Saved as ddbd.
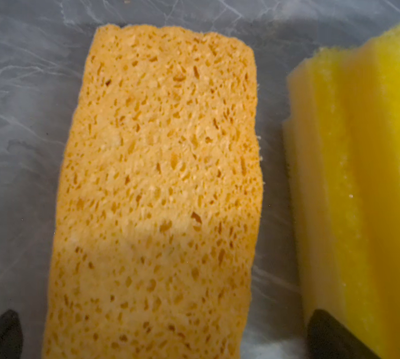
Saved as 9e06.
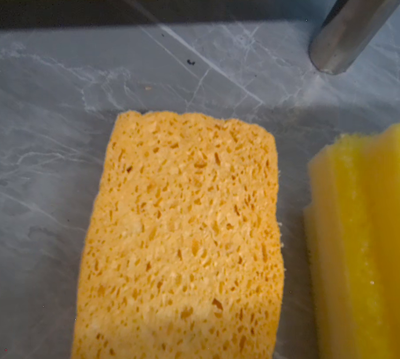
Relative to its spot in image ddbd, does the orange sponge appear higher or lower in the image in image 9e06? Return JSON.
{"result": "lower"}
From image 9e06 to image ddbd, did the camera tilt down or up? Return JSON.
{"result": "down"}
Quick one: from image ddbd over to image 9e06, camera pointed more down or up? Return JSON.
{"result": "up"}
